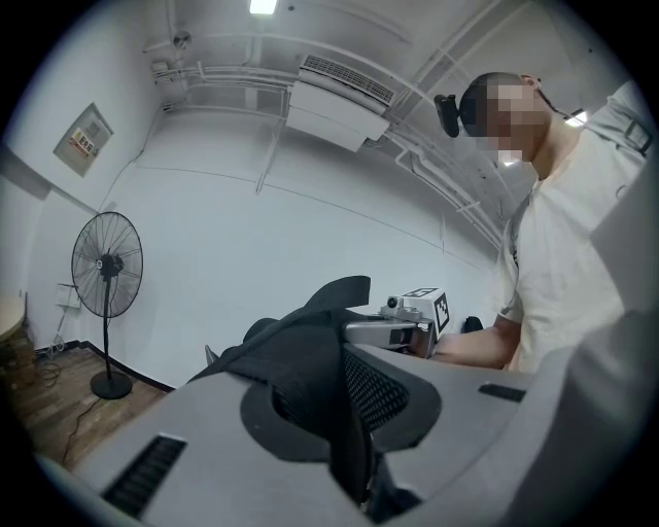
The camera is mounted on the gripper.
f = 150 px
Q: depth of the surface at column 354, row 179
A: 66.7 in.
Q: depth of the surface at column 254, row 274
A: 48.2 in.
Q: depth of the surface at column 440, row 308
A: 8.6 in.
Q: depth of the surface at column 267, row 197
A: 52.9 in.
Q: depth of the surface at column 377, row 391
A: 2.6 in.
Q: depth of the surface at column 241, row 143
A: 51.8 in.
